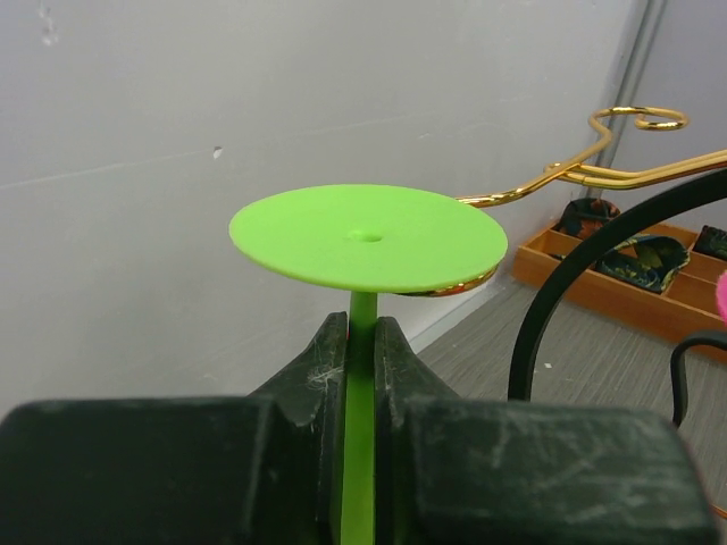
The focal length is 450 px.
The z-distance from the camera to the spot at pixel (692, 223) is 70.0 centimeters.
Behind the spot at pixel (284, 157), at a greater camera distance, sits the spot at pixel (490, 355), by 18.4 centimeters.
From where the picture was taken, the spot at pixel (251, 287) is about 30.0 centimeters away.
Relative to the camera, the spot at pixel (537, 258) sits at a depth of 57.2 centimeters.
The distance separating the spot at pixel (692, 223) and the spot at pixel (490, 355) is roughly 48.7 centimeters.
